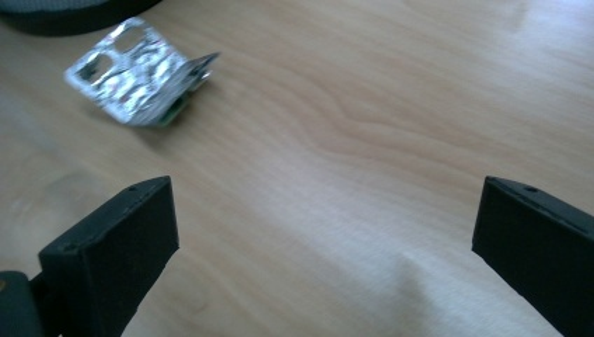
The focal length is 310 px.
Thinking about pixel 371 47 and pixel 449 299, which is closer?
pixel 449 299

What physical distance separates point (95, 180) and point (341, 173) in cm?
13.4

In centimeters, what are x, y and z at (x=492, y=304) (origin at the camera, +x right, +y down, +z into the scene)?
(8.0, 5.5, 12.3)

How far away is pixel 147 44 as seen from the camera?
0.619 ft

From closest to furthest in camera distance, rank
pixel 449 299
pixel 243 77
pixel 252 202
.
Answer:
pixel 449 299
pixel 252 202
pixel 243 77

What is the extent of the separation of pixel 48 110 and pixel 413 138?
0.228m

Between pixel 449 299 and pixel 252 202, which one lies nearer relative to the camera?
pixel 449 299

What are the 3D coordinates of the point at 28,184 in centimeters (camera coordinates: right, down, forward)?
(-15.1, 0.9, 17.0)

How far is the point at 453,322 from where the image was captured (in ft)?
0.397

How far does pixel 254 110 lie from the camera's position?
18.1 cm

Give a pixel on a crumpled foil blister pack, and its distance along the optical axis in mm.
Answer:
[142,72], 186 mm

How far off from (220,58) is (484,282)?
19.5 cm

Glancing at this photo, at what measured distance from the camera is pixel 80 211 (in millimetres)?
159

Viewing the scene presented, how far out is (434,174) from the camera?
152 mm

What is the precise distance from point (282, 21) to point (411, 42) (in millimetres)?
90

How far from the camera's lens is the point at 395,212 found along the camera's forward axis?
14.4 cm

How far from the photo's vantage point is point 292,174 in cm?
15.8

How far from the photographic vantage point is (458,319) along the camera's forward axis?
12.1 centimetres
